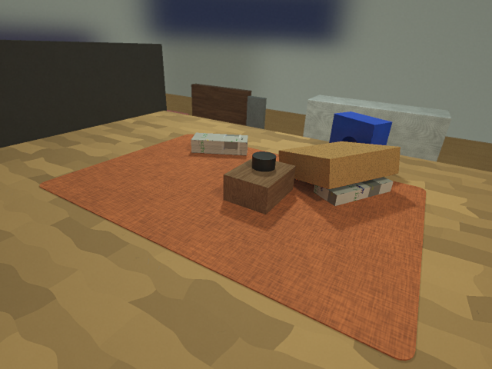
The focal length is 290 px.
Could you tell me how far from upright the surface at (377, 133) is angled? 1°
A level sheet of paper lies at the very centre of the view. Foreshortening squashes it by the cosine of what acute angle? 64°
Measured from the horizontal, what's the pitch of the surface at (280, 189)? 90°
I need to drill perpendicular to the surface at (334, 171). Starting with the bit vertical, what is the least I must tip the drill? 77°
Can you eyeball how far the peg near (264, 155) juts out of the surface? 2 cm
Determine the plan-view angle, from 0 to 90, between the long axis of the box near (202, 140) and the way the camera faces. 89°
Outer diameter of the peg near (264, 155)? 3 cm
